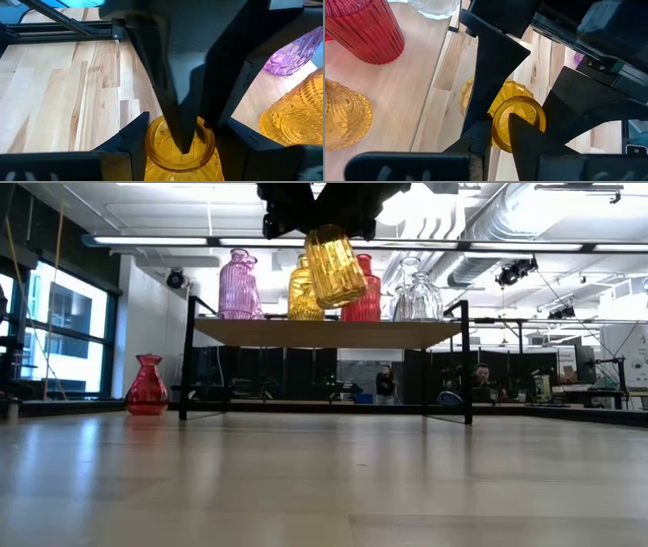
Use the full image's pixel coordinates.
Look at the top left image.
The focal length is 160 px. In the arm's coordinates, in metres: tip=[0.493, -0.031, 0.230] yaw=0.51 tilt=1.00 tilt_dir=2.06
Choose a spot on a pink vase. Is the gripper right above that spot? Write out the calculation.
Pink vase: at (293, 52)
Going straight down, the gripper lands at: (180, 118)
Error right in the image: about 0.168 m
Error up in the image: about 0.127 m
Image right, in the arm's axes = (cos(yaw), sin(yaw)) = (cos(0.51), sin(0.51)) = (0.873, 0.488)
Image up, in the arm's axes = (-sin(yaw), cos(yaw)) = (-0.488, 0.873)
Move = error right * image right + error up * image up = 0.168 * (0.873, 0.488) + 0.127 * (-0.488, 0.873) = (0.085, 0.193) m
Target = tip + move = (0.493, -0.031) + (0.085, 0.193) = (0.578, 0.162) m
Distance to move = sqrt(0.085^2 + 0.193^2) = 0.211 m
Lined up (within 0.02 m)? 0.211 >= 0.02, so no
